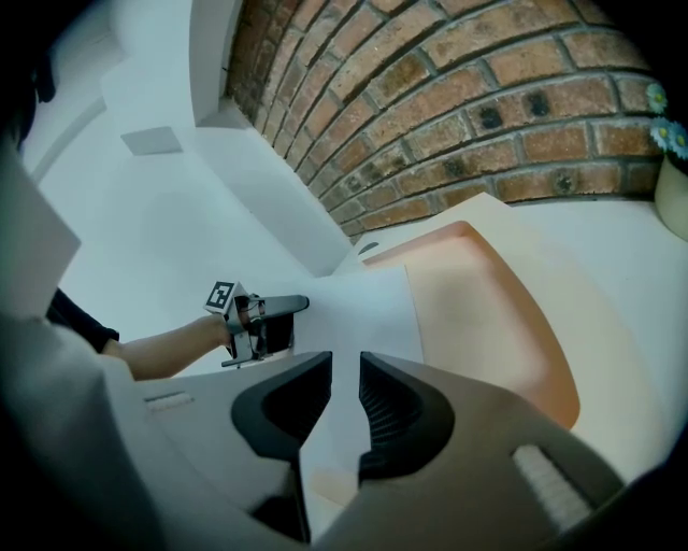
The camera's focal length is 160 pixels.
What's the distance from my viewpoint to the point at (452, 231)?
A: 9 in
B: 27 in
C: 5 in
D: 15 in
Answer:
A
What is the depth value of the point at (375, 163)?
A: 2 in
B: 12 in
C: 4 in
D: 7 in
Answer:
B
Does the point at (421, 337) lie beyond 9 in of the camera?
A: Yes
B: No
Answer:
B
